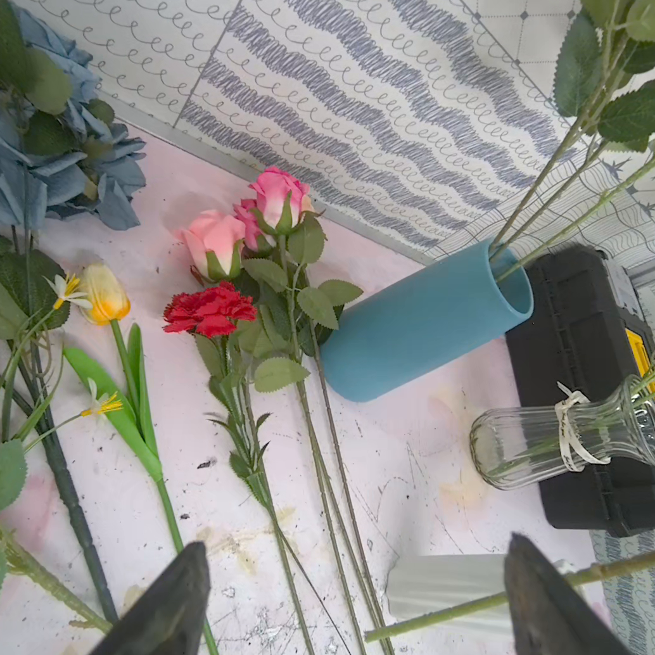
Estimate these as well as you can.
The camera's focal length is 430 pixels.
Is the matte blue cylindrical vase wider than 2 inches in width?
[A] No [B] Yes
=> B
If the robot picked up the matte blue cylindrical vase, would it need to carry it left or right to reach the red carnation?
[A] right [B] left
=> B
